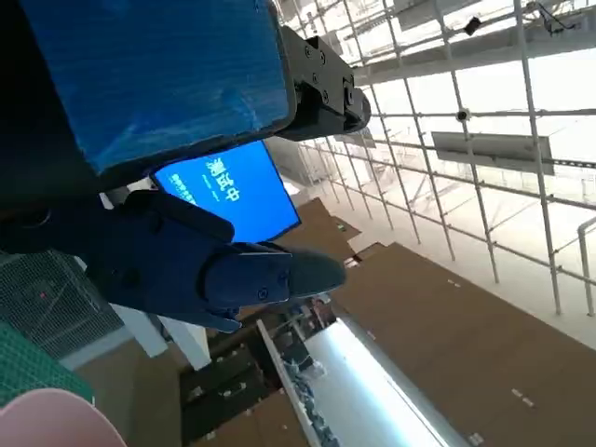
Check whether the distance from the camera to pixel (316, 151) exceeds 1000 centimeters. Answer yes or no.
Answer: no
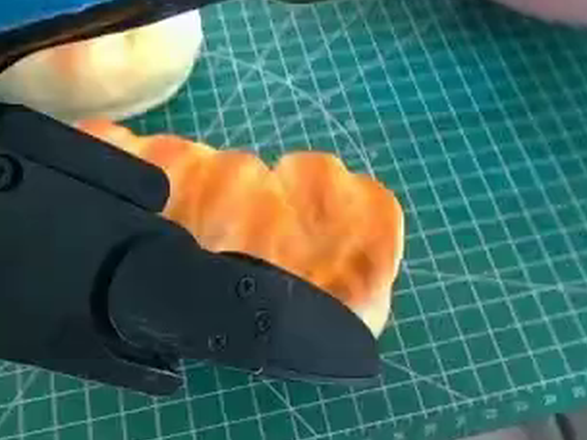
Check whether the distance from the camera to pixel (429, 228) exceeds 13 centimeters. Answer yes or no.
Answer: yes
